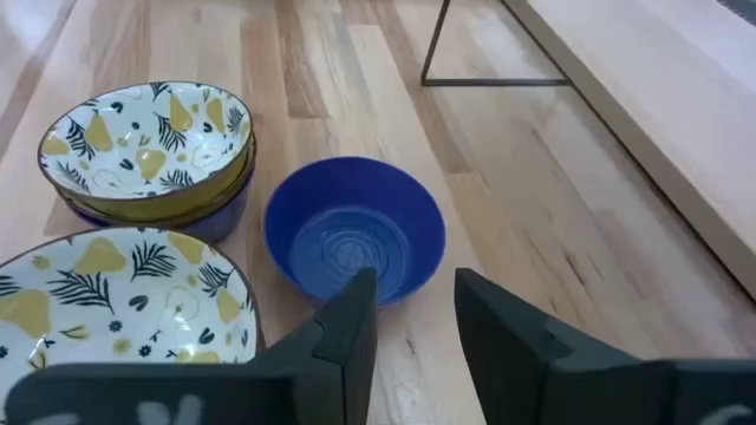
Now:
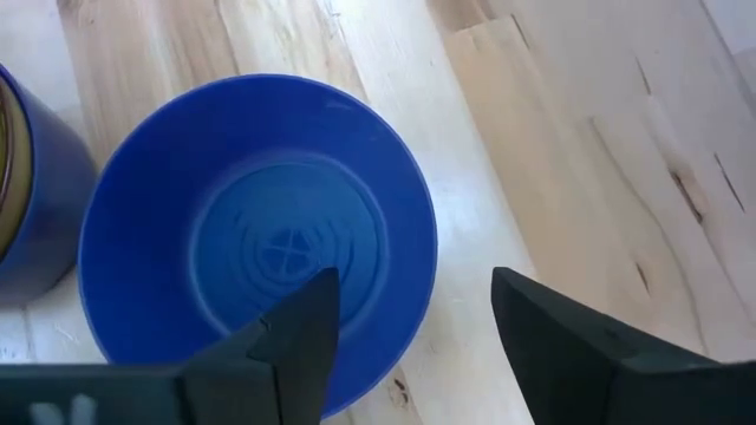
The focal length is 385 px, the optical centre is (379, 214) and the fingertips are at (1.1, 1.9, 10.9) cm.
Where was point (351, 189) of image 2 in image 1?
[391, 230]
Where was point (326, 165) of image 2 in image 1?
[379, 217]
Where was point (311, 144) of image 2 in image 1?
[374, 200]
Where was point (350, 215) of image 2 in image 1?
[388, 243]
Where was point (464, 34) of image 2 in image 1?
[455, 176]
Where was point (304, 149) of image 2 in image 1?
[368, 204]
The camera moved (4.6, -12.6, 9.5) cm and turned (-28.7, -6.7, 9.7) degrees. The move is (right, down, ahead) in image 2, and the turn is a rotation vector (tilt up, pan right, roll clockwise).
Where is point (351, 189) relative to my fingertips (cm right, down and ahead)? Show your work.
Match in image 1: (391, 230)
Lens distortion: small
Corrected for the turn = (391, 230) rotated by (28.7, 6.7, -9.7) degrees = (426, 16)
Shift in y = 16 - 189 = -173 px
Pixels from centre = 16 - 214 = -198 px
Depth = (focal length × move down - pixels from centre × move ahead) / shift = (385 × (-12.6) - (-198) × 9.5) / (-173) = (-4851 - (-1881)) / (-173) = -2970 / (-173) = 17.2 cm
Right of the camera = (x - centre x) × depth / focal length = (351 - 379) × 17.2 / 385 = -1.3 cm
Down from the camera = (y - centre y) × depth / focal length = (189 - 214) × 17.2 / 385 = -1.1 cm
Offset = (right, down, depth) - fingertips = (-1.3, -1.1, 17.2) - (1.1, 1.9, 10.9) = (-2.4, -3.0, 6.3) cm
Would the fingertips close on that exact spot? no
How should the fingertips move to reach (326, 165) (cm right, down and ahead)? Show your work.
Match in image 1: (379, 217)
Lens distortion: small
Corrected for the turn = (379, 217) rotated by (28.7, 6.7, -9.7) degrees = (410, 3)
Shift in y = 3 - 165 = -162 px
Pixels from centre = 3 - 214 = -211 px
Depth = (focal length × move down - pixels from centre × move ahead) / shift = (385 × (-12.6) - (-211) × 9.5) / (-162) = (-4851 - (-2004.5)) / (-162) = -2846.5 / (-162) = 17.6 cm
Right of the camera = (x - centre x) × depth / focal length = (326 - 379) × 17.6 / 385 = -2.4 cm
Down from the camera = (y - centre y) × depth / focal length = (165 - 214) × 17.6 / 385 = -2.2 cm
Offset = (right, down, depth) - fingertips = (-2.4, -2.2, 17.6) - (1.1, 1.9, 10.9) = (-3.5, -4.1, 6.7) cm
Would the fingertips close on that exact spot? no
